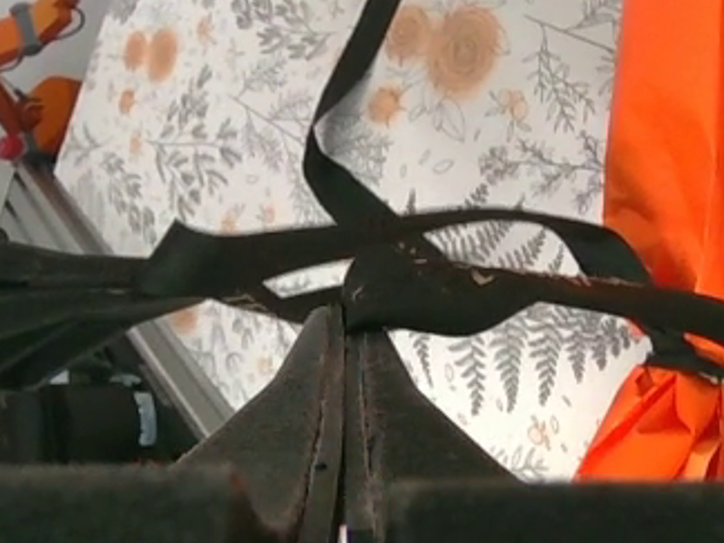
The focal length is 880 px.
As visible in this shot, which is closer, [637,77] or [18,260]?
[18,260]

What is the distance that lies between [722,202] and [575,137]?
0.340 feet

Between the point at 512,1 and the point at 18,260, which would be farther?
the point at 512,1

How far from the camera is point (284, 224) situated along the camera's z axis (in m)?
0.513

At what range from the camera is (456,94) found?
0.424 metres

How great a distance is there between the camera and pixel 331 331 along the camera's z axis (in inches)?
5.18

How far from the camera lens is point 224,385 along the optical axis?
21.59 inches

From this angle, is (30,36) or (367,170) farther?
(30,36)

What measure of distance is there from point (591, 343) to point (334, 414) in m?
0.284

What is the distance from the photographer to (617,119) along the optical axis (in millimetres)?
314

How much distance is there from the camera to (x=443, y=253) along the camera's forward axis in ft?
1.360

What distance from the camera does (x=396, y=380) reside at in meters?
0.111

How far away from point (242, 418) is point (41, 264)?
0.186 meters

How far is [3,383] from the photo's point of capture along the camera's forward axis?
295 millimetres

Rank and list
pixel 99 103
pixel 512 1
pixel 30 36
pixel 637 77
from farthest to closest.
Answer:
1. pixel 30 36
2. pixel 99 103
3. pixel 512 1
4. pixel 637 77

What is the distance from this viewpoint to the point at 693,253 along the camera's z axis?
298 mm

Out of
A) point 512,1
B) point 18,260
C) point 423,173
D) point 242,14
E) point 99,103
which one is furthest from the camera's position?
point 99,103

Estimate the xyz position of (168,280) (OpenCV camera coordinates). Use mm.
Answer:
(-59, 2, 268)

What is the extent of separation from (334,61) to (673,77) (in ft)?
0.794

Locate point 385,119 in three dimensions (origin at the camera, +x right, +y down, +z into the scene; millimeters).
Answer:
(12, -80, 459)

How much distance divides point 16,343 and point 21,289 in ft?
0.086

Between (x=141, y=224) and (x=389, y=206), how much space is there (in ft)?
0.807

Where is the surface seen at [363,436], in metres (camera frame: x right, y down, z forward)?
(0.000, 0.017, 0.092)
